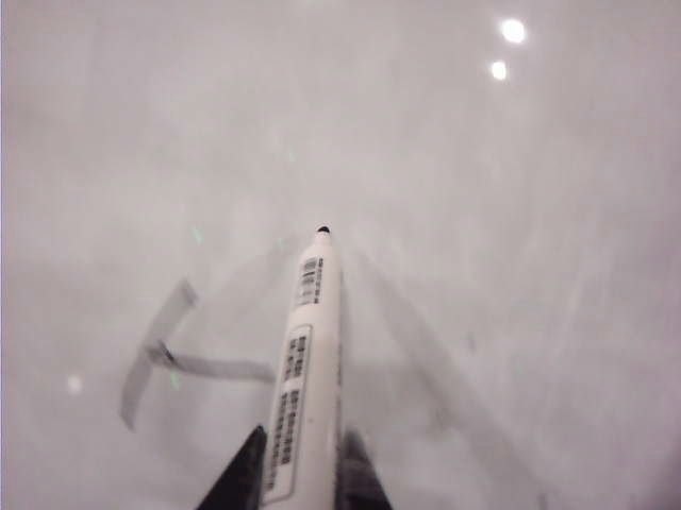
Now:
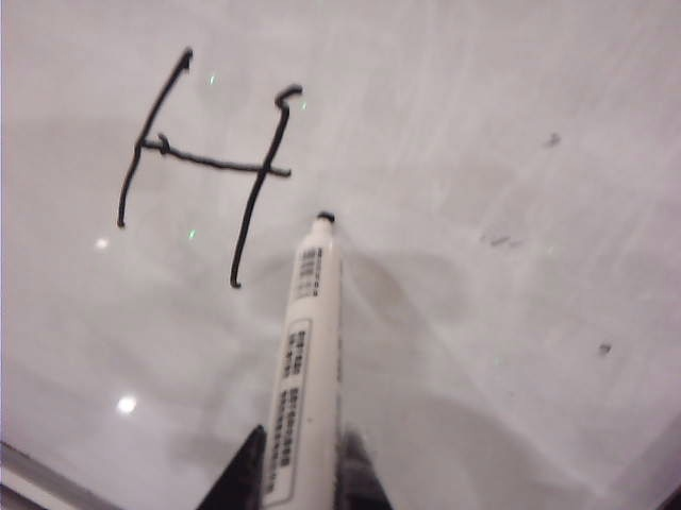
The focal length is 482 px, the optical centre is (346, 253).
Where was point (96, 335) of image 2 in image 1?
out of view
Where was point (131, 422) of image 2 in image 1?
out of view
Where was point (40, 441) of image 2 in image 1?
out of view
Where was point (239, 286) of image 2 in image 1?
hidden
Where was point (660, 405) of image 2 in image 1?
out of view
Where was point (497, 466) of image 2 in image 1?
out of view
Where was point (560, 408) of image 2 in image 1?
out of view
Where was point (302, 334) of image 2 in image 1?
moved
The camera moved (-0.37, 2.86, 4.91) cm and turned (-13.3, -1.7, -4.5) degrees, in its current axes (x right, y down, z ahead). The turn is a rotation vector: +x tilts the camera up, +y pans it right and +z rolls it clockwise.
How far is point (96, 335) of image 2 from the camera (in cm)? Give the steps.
Same point in image 1: out of view, so can't triangulate
Depth by eye ≈ 22.5 cm
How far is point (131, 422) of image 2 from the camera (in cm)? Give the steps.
Same point in image 1: out of view, so can't triangulate
Depth by eye ≈ 24.1 cm
